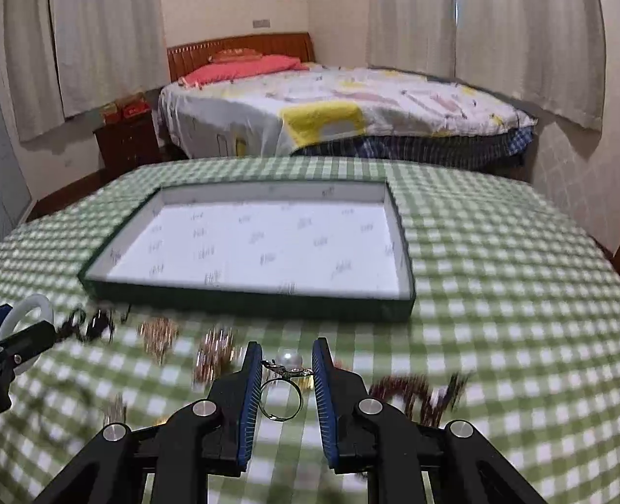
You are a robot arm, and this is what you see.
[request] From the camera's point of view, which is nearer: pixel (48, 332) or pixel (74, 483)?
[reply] pixel (74, 483)
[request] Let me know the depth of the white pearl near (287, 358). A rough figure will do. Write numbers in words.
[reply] five inches
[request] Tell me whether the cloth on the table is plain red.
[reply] No, it's green and white checked.
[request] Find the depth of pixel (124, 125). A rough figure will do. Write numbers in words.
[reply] sixty-eight inches
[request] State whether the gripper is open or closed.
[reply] It is open.
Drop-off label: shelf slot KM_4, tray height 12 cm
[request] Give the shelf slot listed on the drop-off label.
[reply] The shelf slot is KM_4.
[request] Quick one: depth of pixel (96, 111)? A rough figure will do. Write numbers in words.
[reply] seventy inches
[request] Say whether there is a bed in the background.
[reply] Yes, there is.
